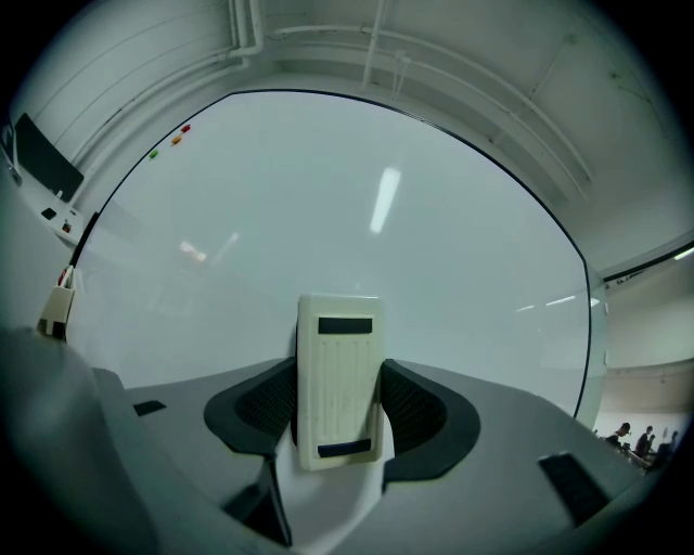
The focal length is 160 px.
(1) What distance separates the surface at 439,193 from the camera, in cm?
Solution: Looks like 17.3 cm.
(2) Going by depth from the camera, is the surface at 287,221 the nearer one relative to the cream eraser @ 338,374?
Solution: no
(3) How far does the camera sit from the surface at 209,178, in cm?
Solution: Depth: 16.4 cm.
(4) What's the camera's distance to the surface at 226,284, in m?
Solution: The camera is 0.125 m from the surface at 226,284.
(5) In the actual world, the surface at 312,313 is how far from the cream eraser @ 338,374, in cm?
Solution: Looks like 3.6 cm.
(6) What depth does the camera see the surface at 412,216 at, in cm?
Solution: I'd say 16.3 cm.
